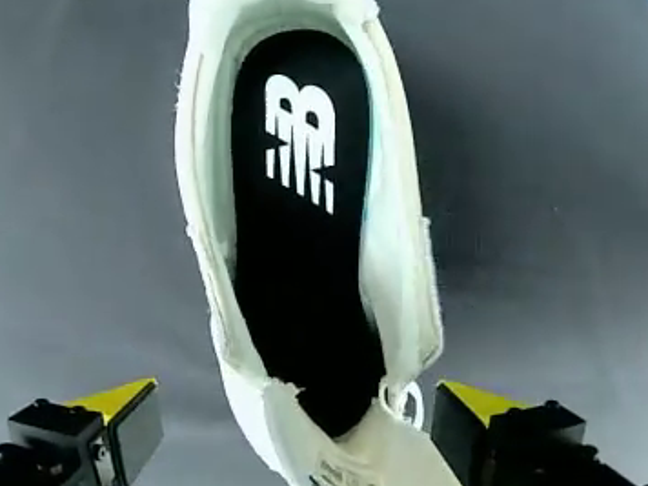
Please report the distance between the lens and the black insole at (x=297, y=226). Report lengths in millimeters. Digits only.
168
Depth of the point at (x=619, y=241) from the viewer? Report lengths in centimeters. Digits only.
21.9
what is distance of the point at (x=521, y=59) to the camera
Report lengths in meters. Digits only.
0.183
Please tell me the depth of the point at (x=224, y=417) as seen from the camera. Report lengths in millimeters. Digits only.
245
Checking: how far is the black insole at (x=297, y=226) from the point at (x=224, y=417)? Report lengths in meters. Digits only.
0.163
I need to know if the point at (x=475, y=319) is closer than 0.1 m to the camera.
No
